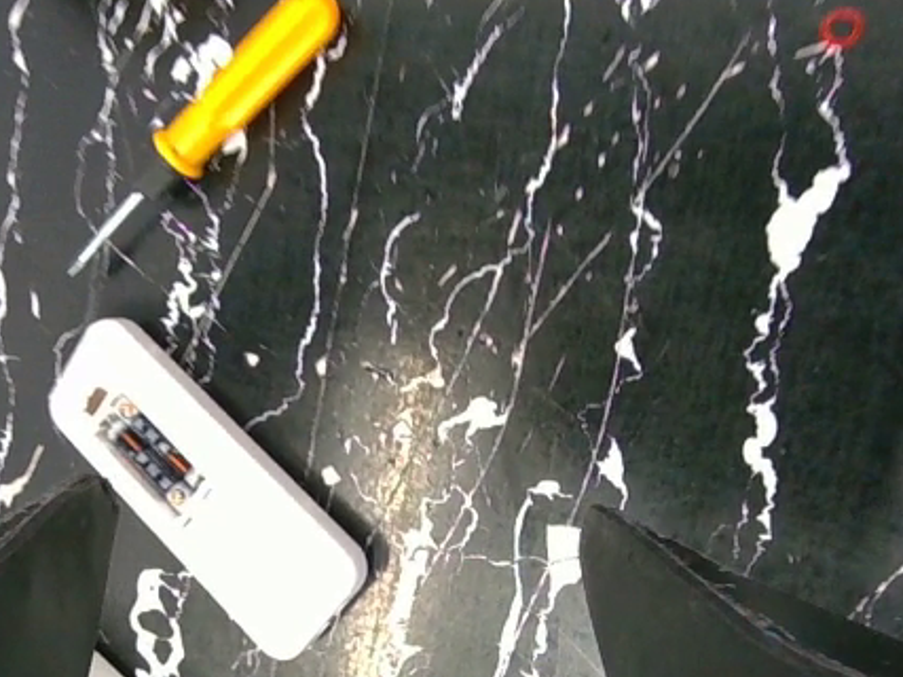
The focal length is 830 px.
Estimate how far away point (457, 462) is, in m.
0.257
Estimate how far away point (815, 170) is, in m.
0.209
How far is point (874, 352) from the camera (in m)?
0.207
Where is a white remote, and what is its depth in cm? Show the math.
Location: (214, 498)
Edges: (70, 358), (330, 618)
Apparent span = sqrt((330 - 70)**2 + (618 - 358)**2) = 368 px
True span ~ 13.1 cm
Distance from the camera = focal length * true span / apparent span = 830 * 13.1 / 368 = 29.5 cm
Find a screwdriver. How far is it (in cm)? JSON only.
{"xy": [299, 26], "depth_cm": 25.0}
